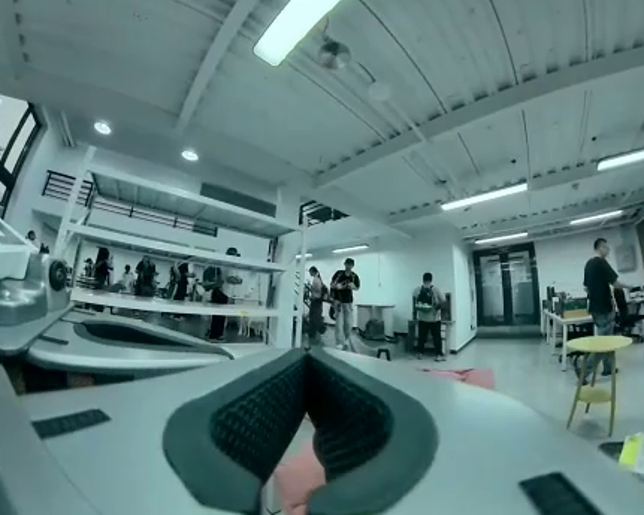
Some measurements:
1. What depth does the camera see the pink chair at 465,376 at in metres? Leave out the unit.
0.85
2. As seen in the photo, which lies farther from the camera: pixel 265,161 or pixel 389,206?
pixel 389,206
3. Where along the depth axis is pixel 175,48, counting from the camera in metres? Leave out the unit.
1.14
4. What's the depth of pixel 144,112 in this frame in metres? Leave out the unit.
1.69
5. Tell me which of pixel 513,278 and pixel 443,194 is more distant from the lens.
pixel 513,278
